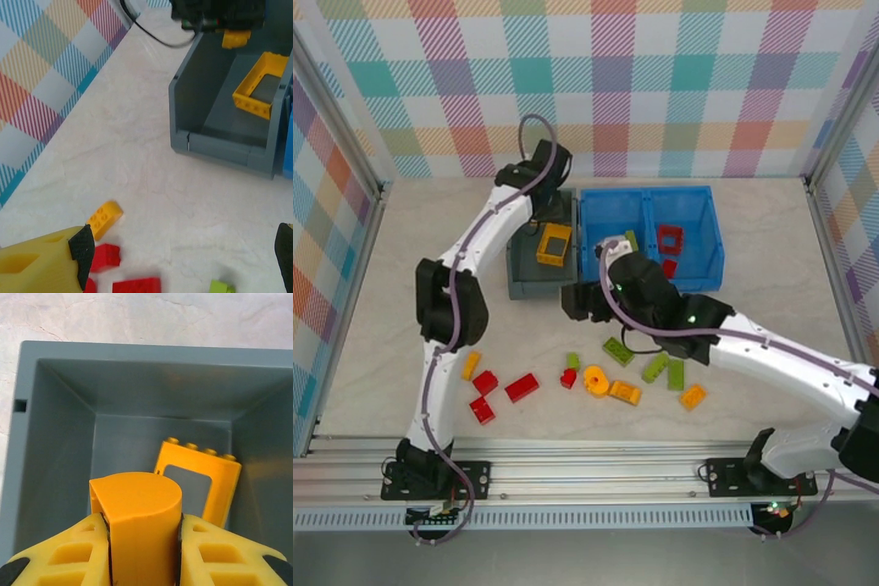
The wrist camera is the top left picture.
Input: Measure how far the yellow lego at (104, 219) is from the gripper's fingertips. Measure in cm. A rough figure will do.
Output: 33
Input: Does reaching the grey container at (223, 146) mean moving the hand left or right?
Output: right
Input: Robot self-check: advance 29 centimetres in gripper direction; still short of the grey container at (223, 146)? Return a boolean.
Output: False
